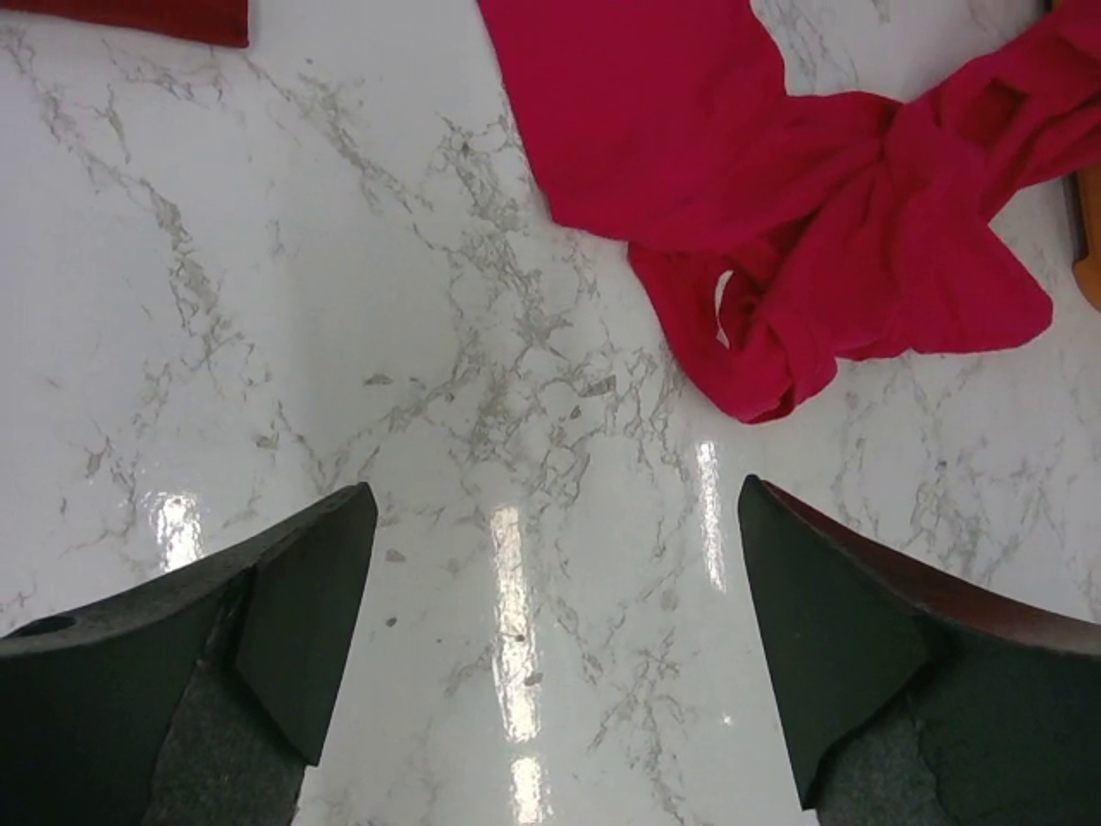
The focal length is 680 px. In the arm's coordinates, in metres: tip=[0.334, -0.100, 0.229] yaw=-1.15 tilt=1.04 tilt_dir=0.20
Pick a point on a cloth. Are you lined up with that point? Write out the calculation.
Cloth: at (843, 207)
Where the gripper would land if lowered vertically: (408, 499)
Offset right in the image ≈ 0.277 m
Offset up in the image ≈ 0.193 m
Image right, in the arm's axes = (cos(yaw), sin(yaw)) = (cos(-1.15), sin(-1.15)) = (0.408, -0.913)
Image up, in the arm's axes = (-sin(yaw), cos(yaw)) = (0.913, 0.408)
Move = offset right × image right + offset up × image up = 0.277 × (0.408, -0.913) + 0.193 × (0.913, 0.408) = (0.289, -0.174) m
Goal = tip + move = (0.334, -0.100) + (0.289, -0.174) = (0.623, -0.274) m
Length of the move = √(0.289² + (-0.174)²) = 0.337 m
Lined up (within 0.02 m)? 0.337 ≥ 0.02, so no
